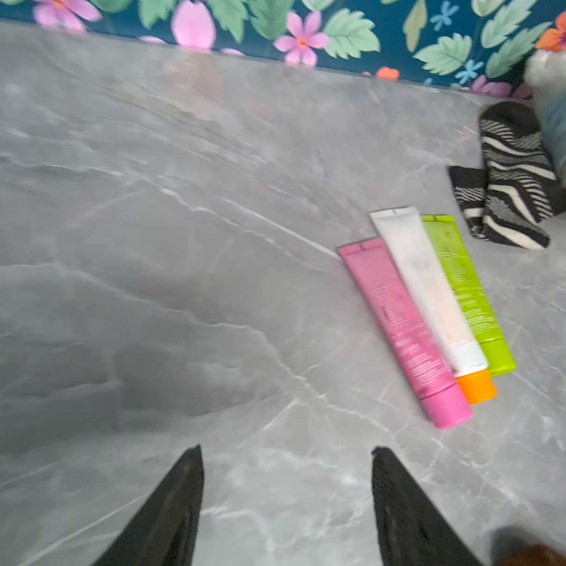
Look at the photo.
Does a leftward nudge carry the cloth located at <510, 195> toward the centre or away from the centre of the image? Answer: Toward the centre.
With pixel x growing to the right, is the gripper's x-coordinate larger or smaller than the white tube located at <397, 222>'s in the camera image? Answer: Smaller.
